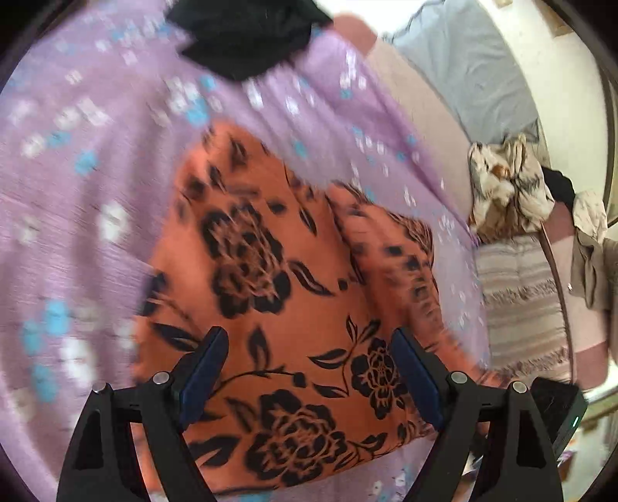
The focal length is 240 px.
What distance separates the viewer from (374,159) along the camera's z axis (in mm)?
394

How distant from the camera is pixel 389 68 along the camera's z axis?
13.58 inches

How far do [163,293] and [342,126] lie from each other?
0.383m

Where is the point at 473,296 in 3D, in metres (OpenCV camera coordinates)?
(0.468, 0.088, 0.548)

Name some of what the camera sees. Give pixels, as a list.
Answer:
- lilac bedsheet [77, 216]

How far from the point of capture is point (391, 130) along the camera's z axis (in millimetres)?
429

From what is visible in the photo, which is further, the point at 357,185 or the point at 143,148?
the point at 357,185

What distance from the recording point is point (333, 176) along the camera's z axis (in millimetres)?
287

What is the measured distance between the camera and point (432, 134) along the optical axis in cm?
44.9

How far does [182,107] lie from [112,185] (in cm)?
11.7

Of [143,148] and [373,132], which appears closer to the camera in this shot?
[143,148]

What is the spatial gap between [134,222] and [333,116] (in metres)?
0.360

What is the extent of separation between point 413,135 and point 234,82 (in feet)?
1.275

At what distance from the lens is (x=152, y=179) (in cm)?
13.8

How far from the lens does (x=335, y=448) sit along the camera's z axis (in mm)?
129

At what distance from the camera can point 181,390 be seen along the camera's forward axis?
0.063 metres

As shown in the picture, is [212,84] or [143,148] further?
[212,84]

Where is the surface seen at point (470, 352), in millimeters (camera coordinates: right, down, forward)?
(376, 203, 429)
